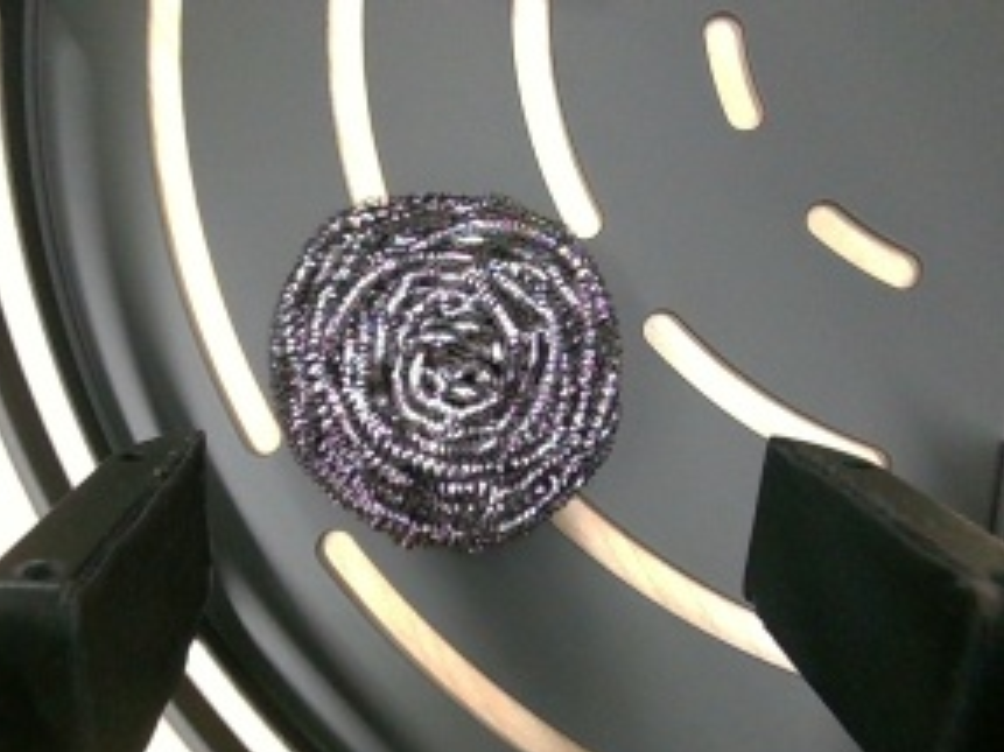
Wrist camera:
If I'm looking through this camera, how far away is the round steel scourer in centimetres? No need to be exact. Leave out the unit.
12
8.6 centimeters: is the round steel scourer wider than that? Yes or no?
no
